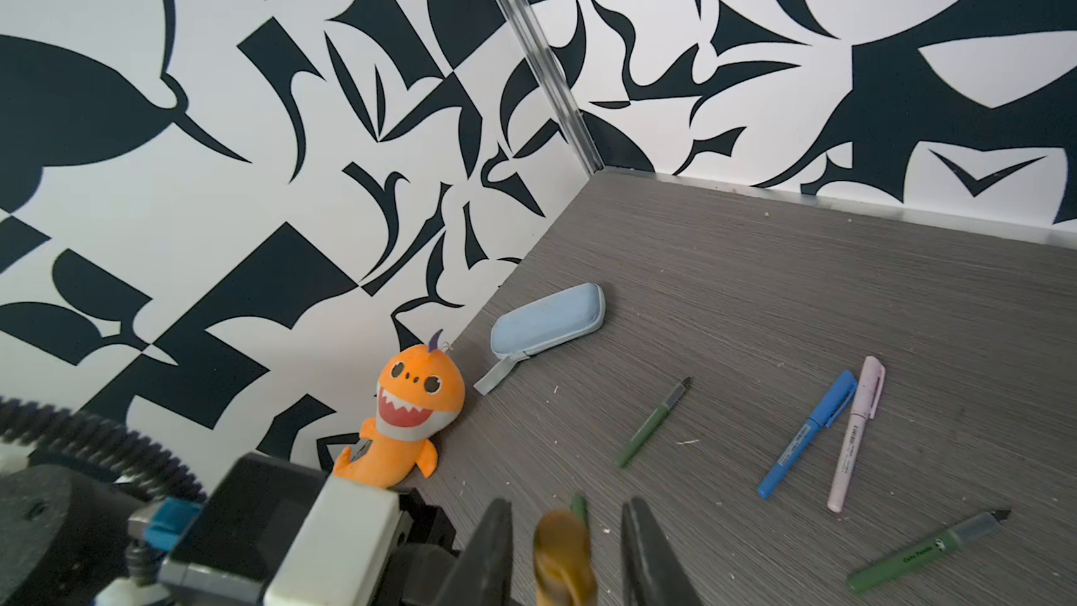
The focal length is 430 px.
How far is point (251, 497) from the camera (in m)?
0.111
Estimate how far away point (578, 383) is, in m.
0.561
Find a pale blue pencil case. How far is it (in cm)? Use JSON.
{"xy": [549, 321], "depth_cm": 59.9}
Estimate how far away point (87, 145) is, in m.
0.450
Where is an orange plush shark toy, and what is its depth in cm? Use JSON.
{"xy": [413, 409], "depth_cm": 56.2}
